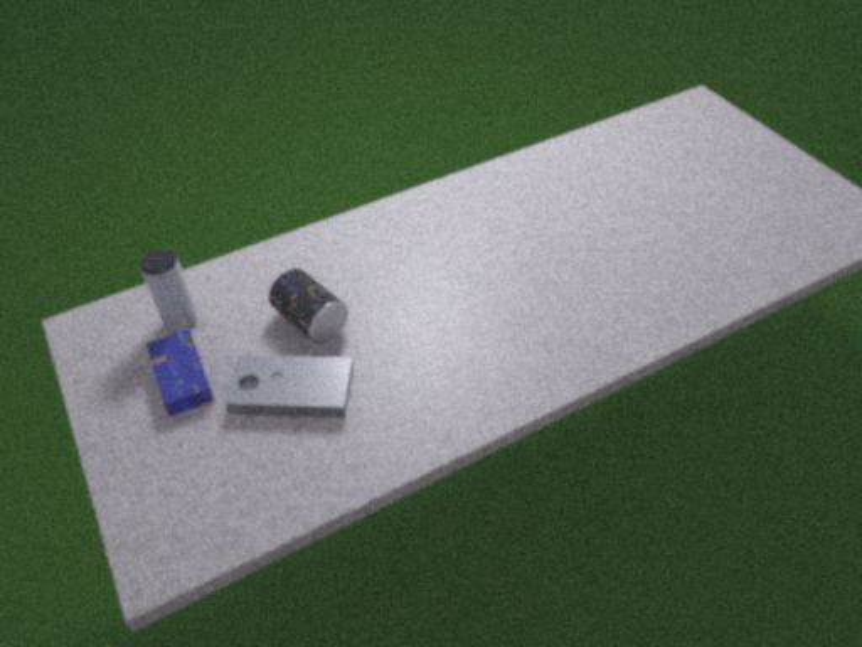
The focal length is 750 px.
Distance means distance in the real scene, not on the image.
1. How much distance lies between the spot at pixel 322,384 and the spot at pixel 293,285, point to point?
0.17 m.
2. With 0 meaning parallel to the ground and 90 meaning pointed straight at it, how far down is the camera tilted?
48 deg.
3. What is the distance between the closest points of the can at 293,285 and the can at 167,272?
0.11 m.
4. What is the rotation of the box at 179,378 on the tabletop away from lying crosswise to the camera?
65 deg.
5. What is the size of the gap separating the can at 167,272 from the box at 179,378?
0.02 m.
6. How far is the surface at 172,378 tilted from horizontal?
0 deg.
